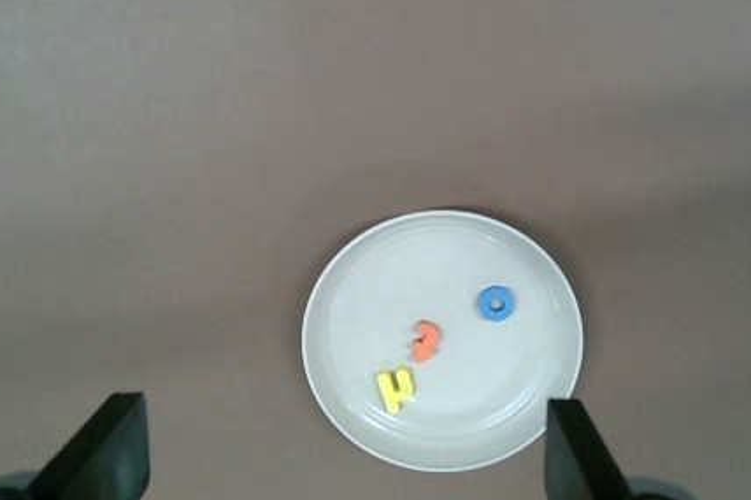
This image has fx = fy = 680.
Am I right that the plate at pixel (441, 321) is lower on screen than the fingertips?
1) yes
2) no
2

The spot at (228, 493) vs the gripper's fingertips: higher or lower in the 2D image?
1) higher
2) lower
2

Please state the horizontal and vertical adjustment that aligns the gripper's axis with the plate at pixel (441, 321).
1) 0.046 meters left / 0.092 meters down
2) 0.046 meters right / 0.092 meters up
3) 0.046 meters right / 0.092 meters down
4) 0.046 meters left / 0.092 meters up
3

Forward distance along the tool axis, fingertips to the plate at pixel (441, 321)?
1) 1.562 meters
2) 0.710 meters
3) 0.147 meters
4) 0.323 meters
4

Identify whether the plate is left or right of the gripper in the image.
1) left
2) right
2

